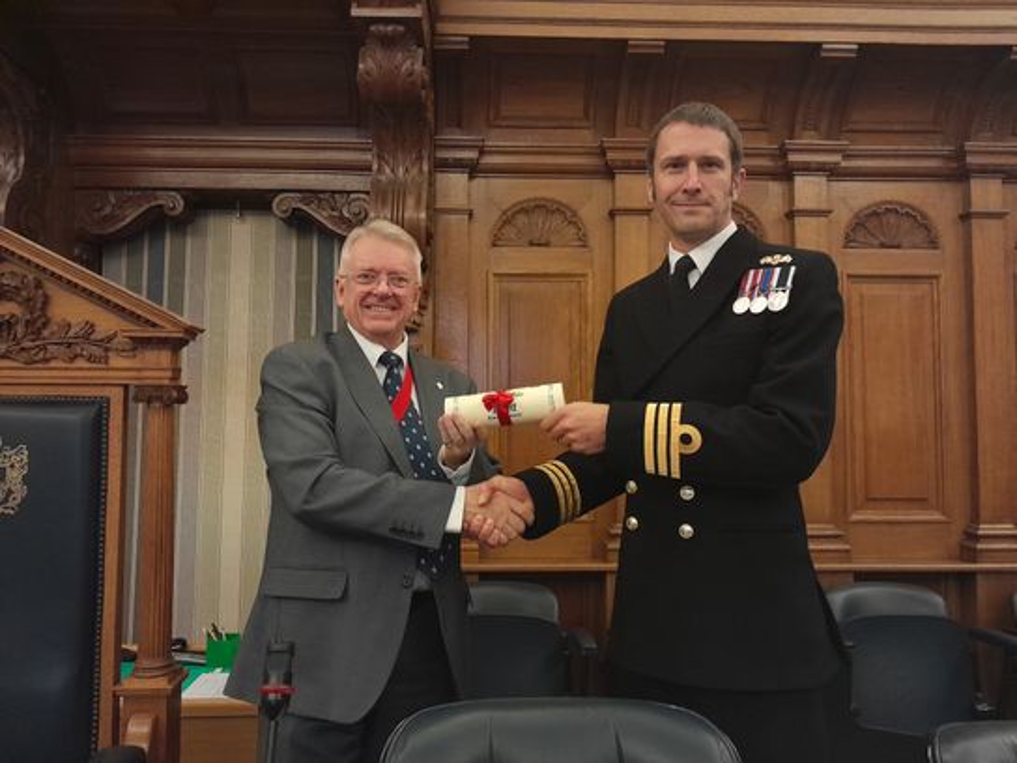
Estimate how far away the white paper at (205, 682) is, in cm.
260.0
